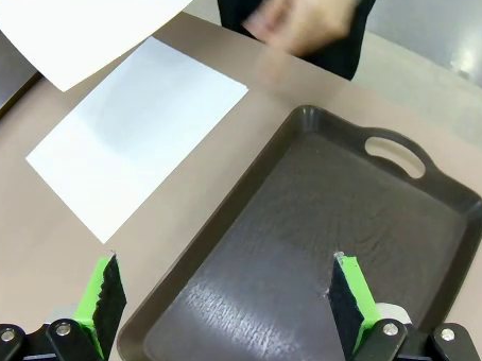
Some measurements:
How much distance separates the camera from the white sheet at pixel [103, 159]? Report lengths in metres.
0.530 metres

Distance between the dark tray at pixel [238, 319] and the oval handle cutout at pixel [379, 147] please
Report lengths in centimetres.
27.3 centimetres

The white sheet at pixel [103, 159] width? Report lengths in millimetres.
292 millimetres

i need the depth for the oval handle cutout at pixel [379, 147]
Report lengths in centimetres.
46.4 centimetres

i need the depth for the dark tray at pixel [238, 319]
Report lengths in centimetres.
39.2 centimetres

